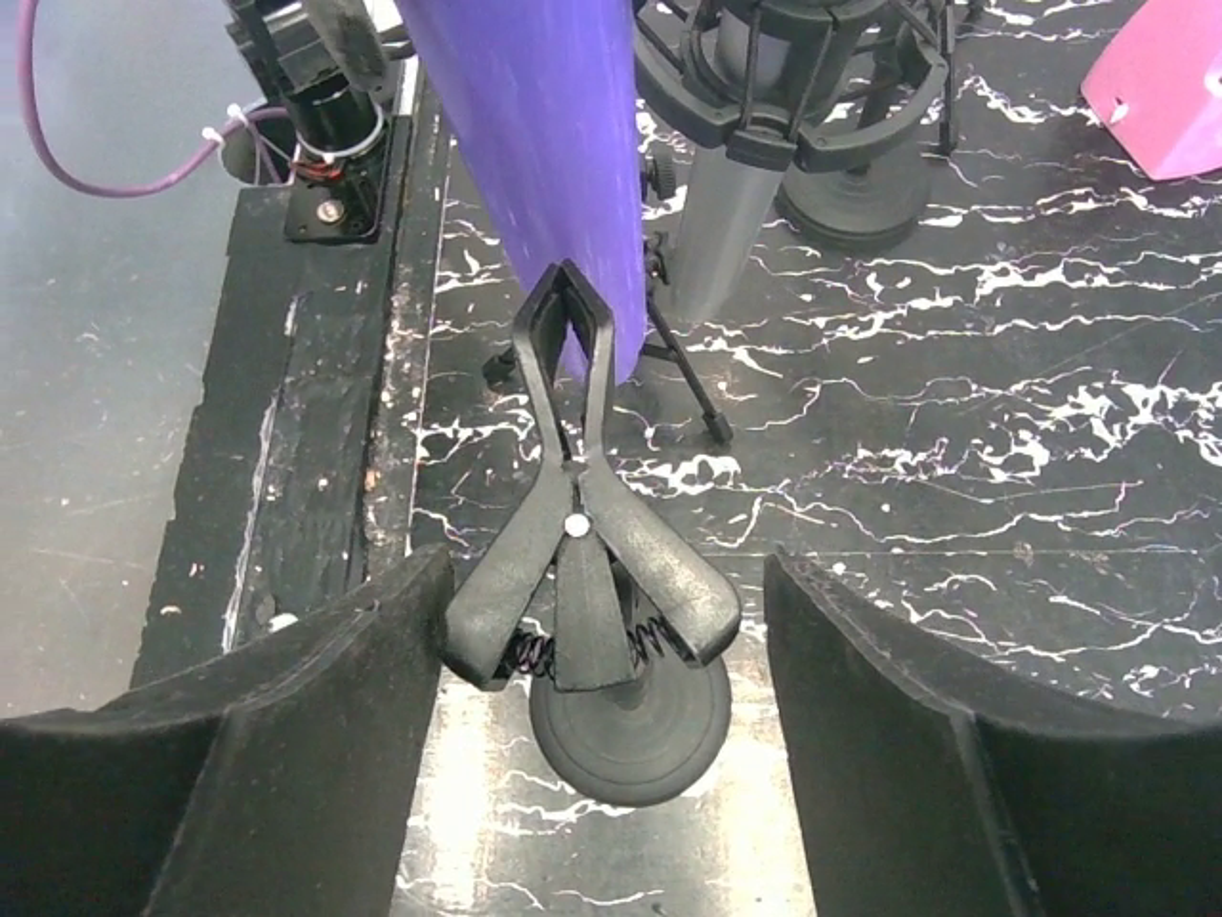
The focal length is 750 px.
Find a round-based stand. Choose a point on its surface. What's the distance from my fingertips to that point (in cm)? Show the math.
Where the fingertips would meet: pixel (604, 566), depth ≈ 14.9 cm
Round-based stand: pixel (631, 746), depth ≈ 40.3 cm
Ahead = object depth - fingertip depth = 40.3 - 14.9 = 25.4 cm
Right of the fingertips ≈ 1.2 cm
Down from the fingertips ≈ 13.1 cm
Distance = √(ahead² + right² + down²) = √(25.4² + 1.2² + 13.1²) = 28.6 cm
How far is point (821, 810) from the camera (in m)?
0.11
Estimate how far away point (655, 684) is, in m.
0.41
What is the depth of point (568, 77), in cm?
10.7
